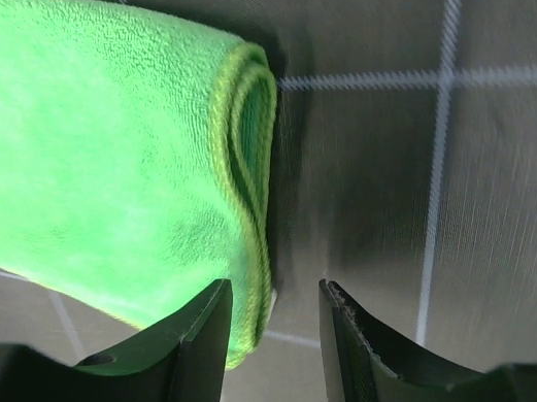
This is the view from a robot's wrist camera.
fingers to the green towel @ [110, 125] how far
Measure in mm. No need to be exact. Return JSON.
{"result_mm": 82}

